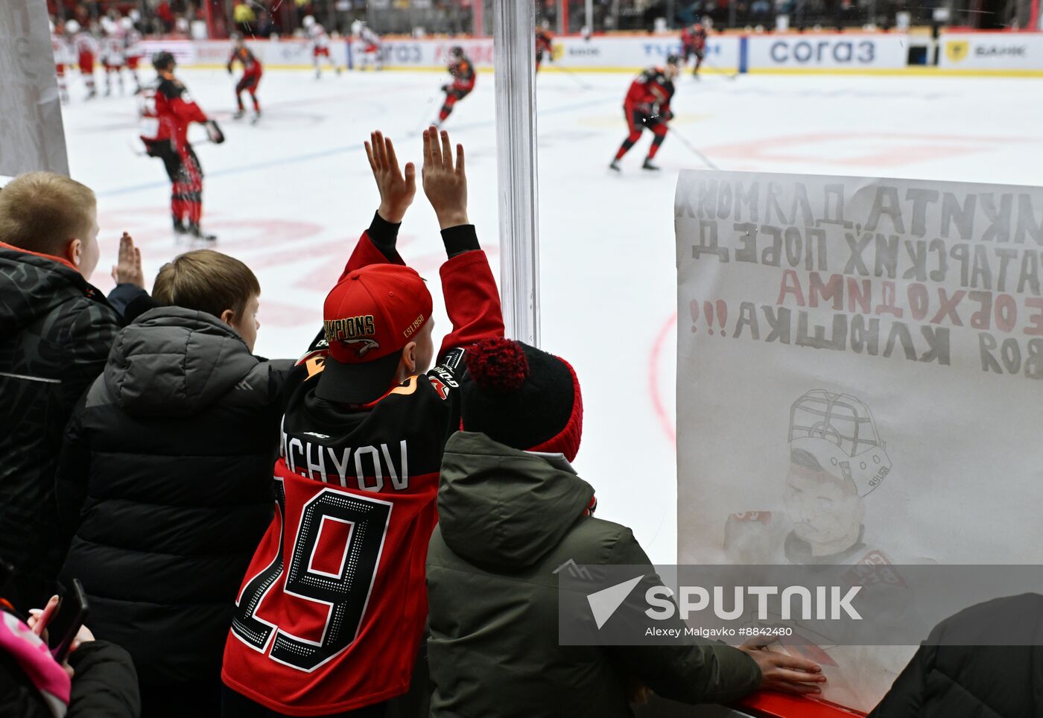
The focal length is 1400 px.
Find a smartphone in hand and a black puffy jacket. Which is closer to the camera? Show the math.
Smartphone in hand: at (65, 621), depth ≈ 202.6 cm
Black puffy jacket: at (170, 488), depth ≈ 251.4 cm
Comparison: 202.6 < 251.4
Closer to the camera: smartphone in hand
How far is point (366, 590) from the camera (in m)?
2.30
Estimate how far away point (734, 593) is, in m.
2.58
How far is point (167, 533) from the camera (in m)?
2.52
